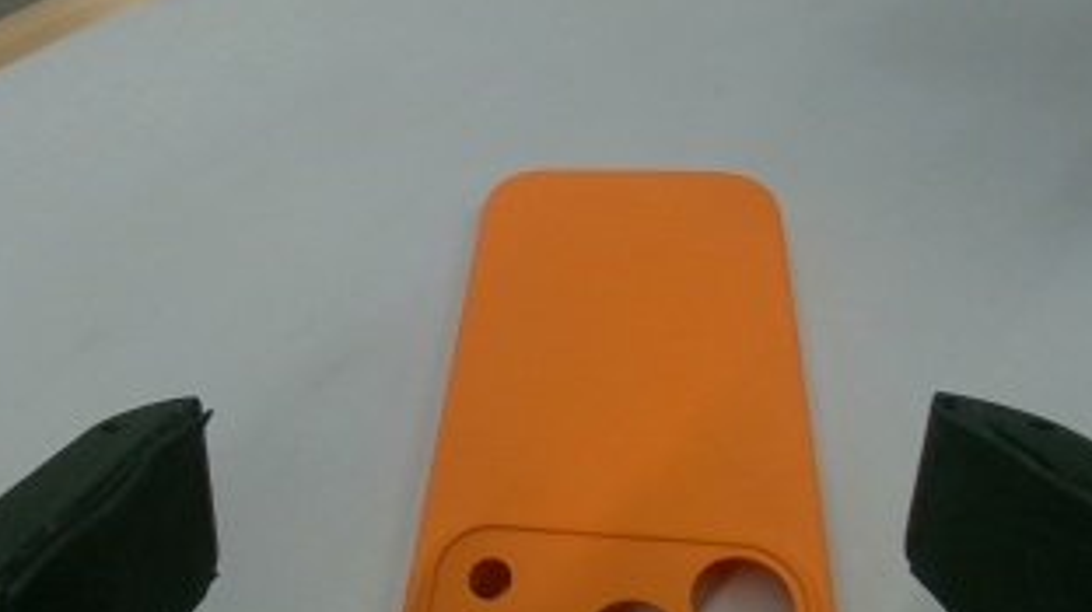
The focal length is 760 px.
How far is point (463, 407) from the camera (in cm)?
16.3
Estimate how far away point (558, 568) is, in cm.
13.8
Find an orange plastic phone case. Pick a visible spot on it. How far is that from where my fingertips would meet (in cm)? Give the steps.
Where the fingertips would meet: at (547, 424), depth ~ 11.2 cm
Orange plastic phone case: at (621, 477), depth ~ 14.9 cm
Forward = object depth - fingertip depth = 14.9 - 11.2 = 3.7 cm
Right of the fingertips ~ 1.8 cm
Down from the fingertips ~ 1.3 cm
Straight-line distance = sqrt(forward**2 + right**2 + down**2) = sqrt(3.7**2 + 1.8**2 + 1.3**2) = 4.3 cm
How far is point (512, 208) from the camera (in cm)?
19.8
